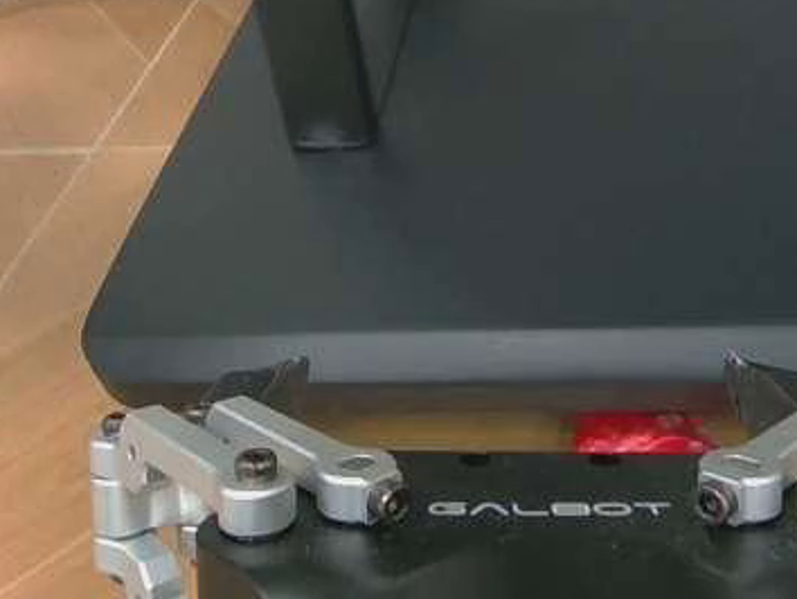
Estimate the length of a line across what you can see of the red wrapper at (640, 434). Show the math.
Actual span ≈ 5.3 cm
Edge pixels: (572, 434), (705, 434)
Span in the image = 705 - 572 = 133 px
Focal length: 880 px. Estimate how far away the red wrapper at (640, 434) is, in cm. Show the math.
Depth = focal length · actual span / span in the image = 880 · 5.3 / 133 = 35.1 cm
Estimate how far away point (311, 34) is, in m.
0.392
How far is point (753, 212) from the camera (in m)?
0.353
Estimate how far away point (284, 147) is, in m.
0.429
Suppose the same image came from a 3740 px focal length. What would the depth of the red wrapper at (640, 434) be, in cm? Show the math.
Depth = focal length · actual span / span in the image = 3740 · 5.3 / 133 = 149.0 cm
